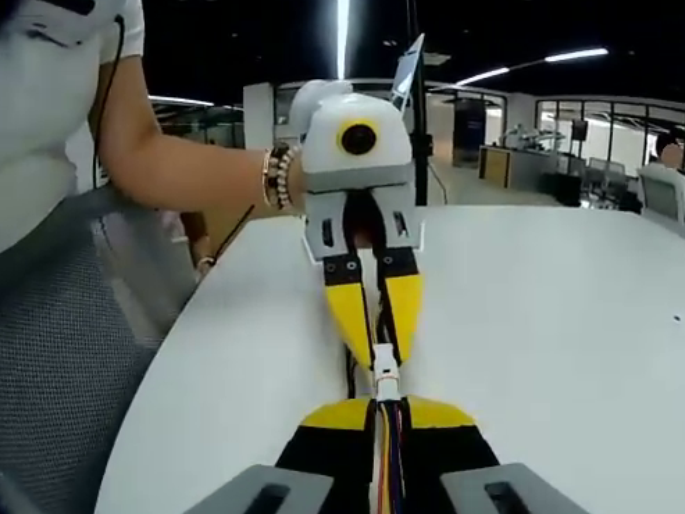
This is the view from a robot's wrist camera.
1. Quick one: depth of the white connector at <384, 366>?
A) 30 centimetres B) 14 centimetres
B) 14 centimetres
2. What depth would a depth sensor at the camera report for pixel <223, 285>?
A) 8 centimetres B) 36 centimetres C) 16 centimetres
B) 36 centimetres
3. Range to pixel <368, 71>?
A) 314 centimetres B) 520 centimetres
B) 520 centimetres
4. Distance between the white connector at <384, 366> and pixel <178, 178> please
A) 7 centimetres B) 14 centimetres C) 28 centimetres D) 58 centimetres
C) 28 centimetres
